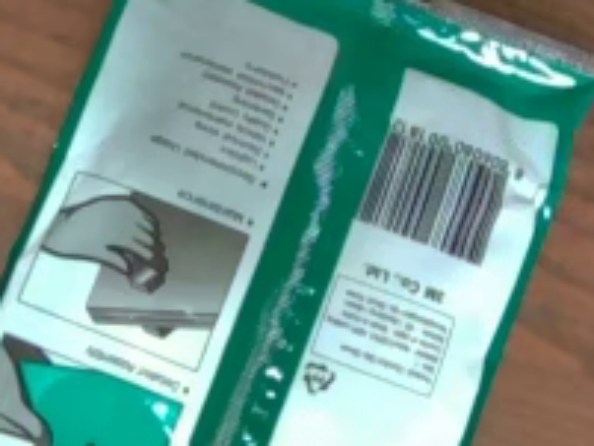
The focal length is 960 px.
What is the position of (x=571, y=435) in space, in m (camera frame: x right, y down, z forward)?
(0.078, 0.061, 0.286)

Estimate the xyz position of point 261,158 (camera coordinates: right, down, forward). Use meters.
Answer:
(-0.010, -0.018, 0.261)

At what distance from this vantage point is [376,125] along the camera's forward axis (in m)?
0.267

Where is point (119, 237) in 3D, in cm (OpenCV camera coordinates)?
(-4.8, 0.4, 25.3)

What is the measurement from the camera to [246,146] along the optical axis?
26.0 cm

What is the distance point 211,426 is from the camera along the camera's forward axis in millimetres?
252

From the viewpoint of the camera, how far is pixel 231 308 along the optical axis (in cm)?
25.6

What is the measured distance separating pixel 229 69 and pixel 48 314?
0.082 m

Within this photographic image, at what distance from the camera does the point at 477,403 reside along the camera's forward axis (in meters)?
0.266

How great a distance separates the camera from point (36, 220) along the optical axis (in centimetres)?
25.5

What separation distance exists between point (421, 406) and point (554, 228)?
0.226ft

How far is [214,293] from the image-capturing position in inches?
10.04

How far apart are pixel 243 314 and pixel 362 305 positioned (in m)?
0.032

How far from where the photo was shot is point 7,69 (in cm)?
27.0

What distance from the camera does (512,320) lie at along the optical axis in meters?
0.272

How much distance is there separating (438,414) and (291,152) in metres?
0.081

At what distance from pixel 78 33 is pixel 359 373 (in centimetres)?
12.5

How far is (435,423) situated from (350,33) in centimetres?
10.9
